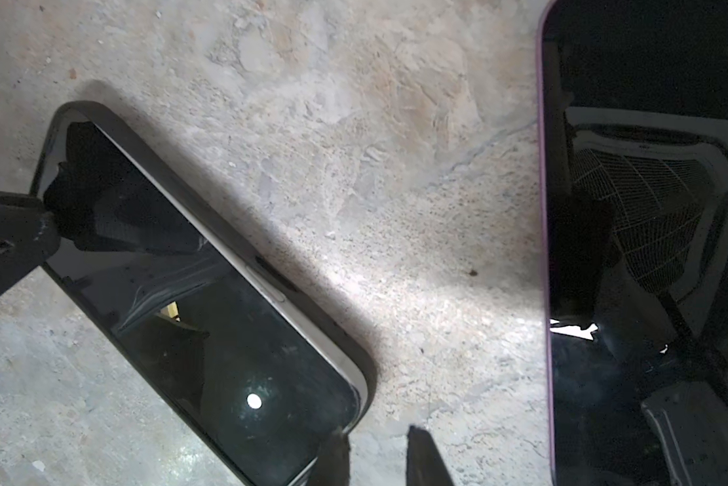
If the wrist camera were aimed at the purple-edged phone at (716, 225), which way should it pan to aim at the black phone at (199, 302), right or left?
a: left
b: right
a

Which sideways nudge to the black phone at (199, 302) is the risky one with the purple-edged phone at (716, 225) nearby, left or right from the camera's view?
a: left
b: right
b

